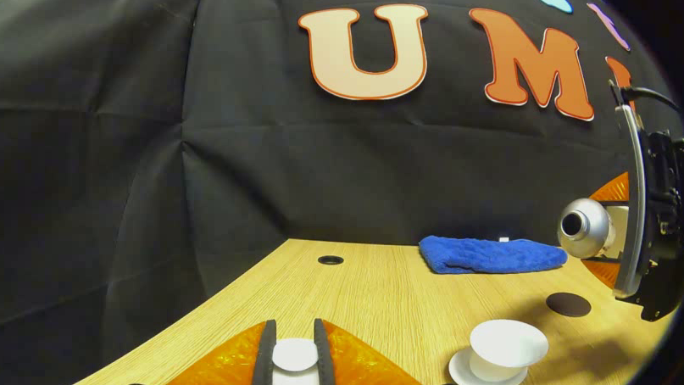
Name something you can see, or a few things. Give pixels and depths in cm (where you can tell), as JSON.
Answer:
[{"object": "white teacup lid", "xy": [295, 376], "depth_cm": 8.8}, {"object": "wooden table", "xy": [391, 300], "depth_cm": 37.9}, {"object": "silver water bottle", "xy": [581, 228]}, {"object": "dark round coaster", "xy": [568, 303]}, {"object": "blue cloth", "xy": [492, 253], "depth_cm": 52.7}]

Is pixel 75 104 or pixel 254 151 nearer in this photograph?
pixel 75 104

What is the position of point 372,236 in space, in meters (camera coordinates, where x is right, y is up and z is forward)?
(0.081, -0.126, 0.693)

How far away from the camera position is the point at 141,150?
1.502ft

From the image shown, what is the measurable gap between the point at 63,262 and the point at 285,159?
554 mm

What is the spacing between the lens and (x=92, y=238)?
0.322 m

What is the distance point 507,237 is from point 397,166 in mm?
373

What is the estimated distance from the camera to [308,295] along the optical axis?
1.277 ft

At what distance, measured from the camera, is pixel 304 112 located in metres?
0.636

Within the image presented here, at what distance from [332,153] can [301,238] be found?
26.9 centimetres

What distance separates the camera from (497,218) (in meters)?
0.621

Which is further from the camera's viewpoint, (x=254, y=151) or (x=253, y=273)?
(x=254, y=151)

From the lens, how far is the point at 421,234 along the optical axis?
0.671 meters

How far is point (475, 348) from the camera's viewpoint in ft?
0.581

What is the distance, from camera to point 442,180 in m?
0.634

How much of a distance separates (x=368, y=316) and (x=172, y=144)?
0.606 m

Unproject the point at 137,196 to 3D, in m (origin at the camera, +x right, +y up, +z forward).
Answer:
(-0.419, -0.001, 0.447)

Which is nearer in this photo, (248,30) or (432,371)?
(432,371)
